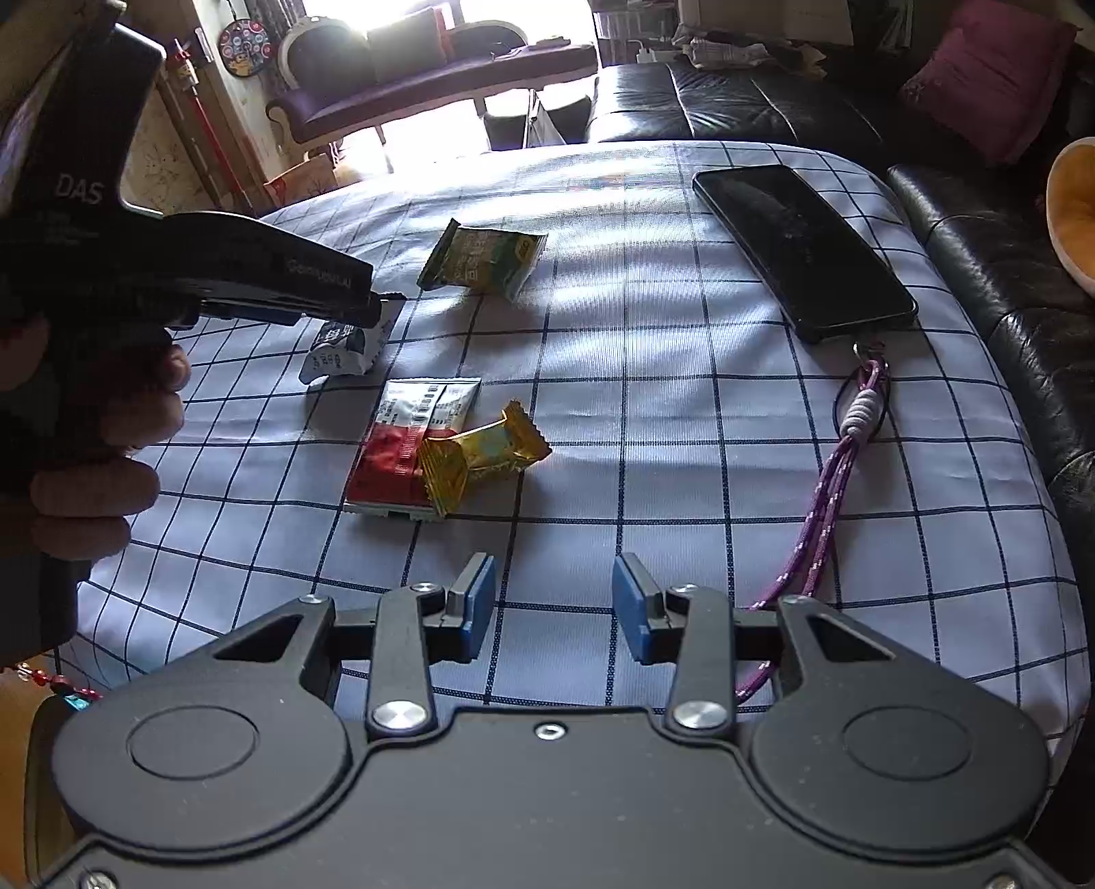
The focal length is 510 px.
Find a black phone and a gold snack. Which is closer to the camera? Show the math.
Black phone: pixel (830, 285), depth ≈ 22.9 cm
Gold snack: pixel (507, 446), depth ≈ 20.2 cm
Depths: 20.2 < 22.9
Answer: gold snack
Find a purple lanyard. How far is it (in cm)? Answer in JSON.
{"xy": [864, 412], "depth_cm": 18.4}
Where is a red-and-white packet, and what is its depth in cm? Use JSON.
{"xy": [385, 483], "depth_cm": 20.9}
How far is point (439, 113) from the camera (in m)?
2.404
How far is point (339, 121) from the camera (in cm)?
202.0
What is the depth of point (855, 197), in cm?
28.5
